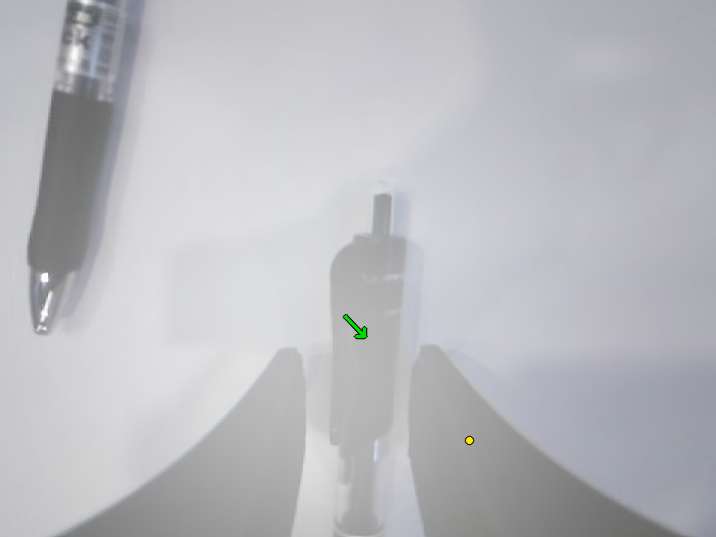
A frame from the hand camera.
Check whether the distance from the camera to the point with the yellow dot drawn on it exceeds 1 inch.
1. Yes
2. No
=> 1
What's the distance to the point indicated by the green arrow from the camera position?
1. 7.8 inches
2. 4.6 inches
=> 2
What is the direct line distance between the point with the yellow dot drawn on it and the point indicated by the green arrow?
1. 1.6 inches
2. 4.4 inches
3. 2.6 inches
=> 1
